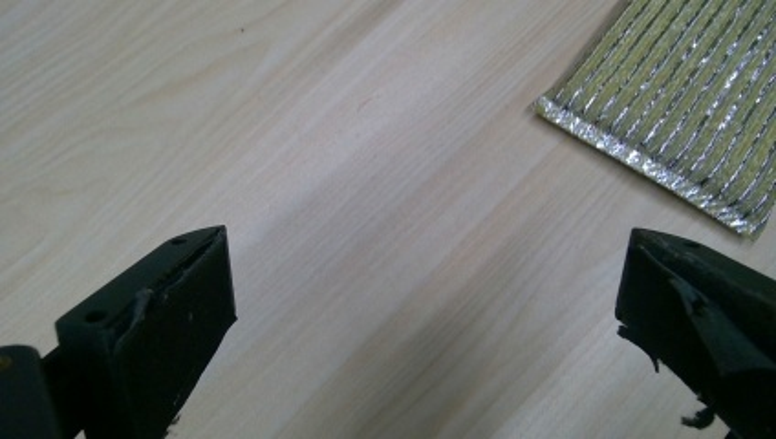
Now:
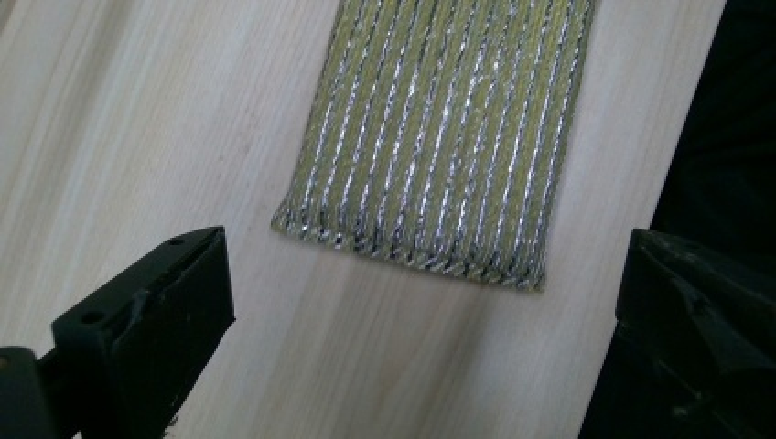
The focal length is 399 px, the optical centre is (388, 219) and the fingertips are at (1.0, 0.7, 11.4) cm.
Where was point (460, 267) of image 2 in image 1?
[686, 189]
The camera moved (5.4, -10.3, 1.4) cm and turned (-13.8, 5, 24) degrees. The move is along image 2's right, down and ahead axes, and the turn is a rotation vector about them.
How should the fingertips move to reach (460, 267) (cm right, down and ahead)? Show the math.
In image 1: (686, 189)
Lens distortion: small
With the camera's turn undone = (686, 189) rotated by (13.8, -5, -24) degrees = (600, -22)
Parallax in y = -22 - 267 = -289 px
Pixels from centre = -22 - 219 = -241 px
Depth = (focal length * move down - pixels from centre * move ahead) / parallax = (399 * (-10.3) - (-241) * 1.4) / (-289) = (-4109.7 - (-337.4)) / (-289) = -3772.3 / (-289) = 13.1 cm
Right of the camera = (x - centre x) * depth / focal length = (460 - 388) * 13.1 / 399 = 2.4 cm
Down from the camera = (y - centre y) * depth / focal length = (267 - 219) * 13.1 / 399 = 1.6 cm
Offset = (right, down, depth) - fingertips = (2.4, 1.6, 13.1) - (1.0, 0.7, 11.4) = (1.4, 0.9, 1.7) cm
Between the fingers? maybe
